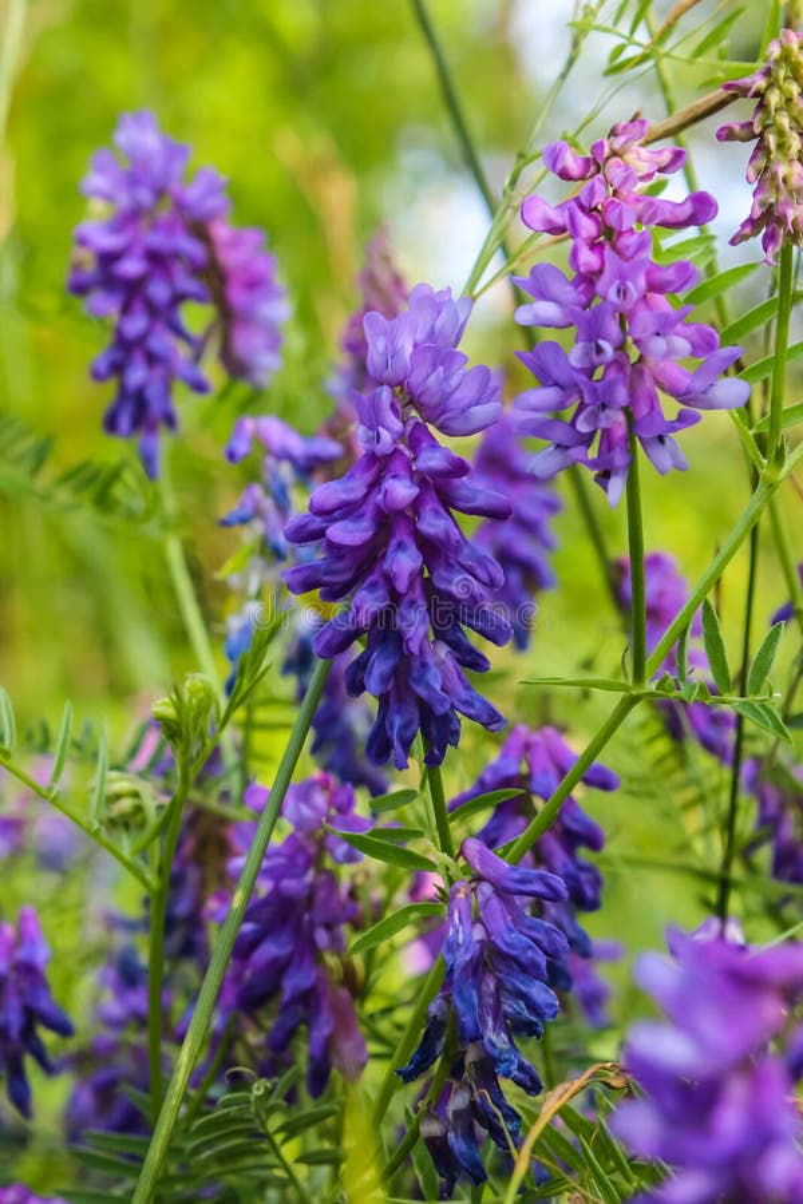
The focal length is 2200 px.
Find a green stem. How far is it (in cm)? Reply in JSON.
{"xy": [738, 744], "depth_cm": 25.7}
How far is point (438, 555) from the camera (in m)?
0.210
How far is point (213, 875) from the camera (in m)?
0.281
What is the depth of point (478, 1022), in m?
0.202
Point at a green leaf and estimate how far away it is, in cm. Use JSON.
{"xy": [386, 851], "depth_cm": 20.9}
